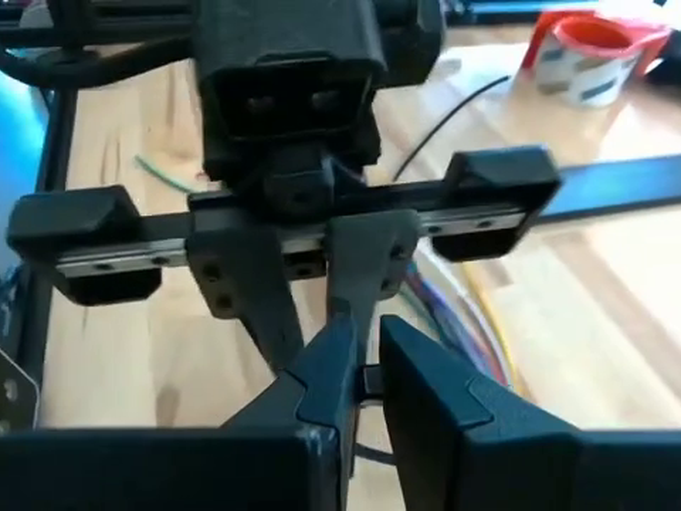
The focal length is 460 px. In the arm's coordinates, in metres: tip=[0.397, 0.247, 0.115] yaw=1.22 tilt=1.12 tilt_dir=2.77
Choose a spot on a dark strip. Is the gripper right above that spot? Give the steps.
Dark strip: at (31, 307)
Spot straight below the gripper: (338, 498)
Gap right in the picture ≈ -0.172 m
Gap up in the picture ≈ 0.096 m
Picture right, in the arm's axes = (cos(yaw), sin(yaw)) = (cos(1.22), sin(1.22)) = (0.344, 0.939)
Picture up, in the arm's axes = (-sin(yaw), cos(yaw)) = (-0.939, 0.344)
Move = gap right · picture right + gap up · picture up = -0.172 · (0.344, 0.939) + 0.096 · (-0.939, 0.344) = (-0.149, -0.128) m
New position = tip + move = (0.397, 0.247) + (-0.149, -0.128) = (0.248, 0.119) m
Distance to move = √((-0.149)² + (-0.128)²) = 0.196 m
Lined up (within 0.02 m)? 0.196 ≥ 0.02, so no
